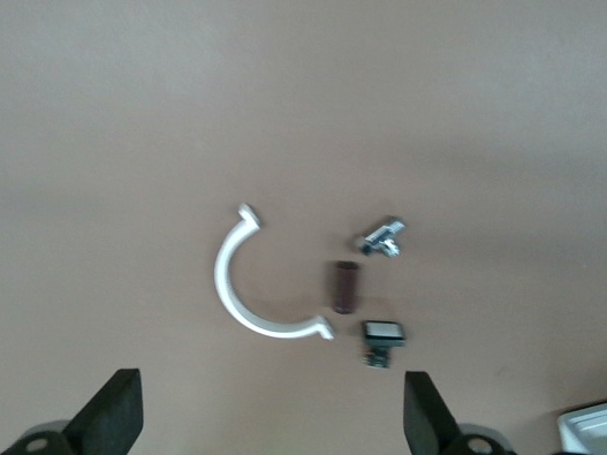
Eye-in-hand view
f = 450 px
Of point (x=277, y=306) and point (x=361, y=9), the more distant from the viewpoint is point (x=277, y=306).
Point (x=69, y=316) is at a depth of 59 centimeters.
The camera's distance to point (x=251, y=282) comes out to 57 centimeters.
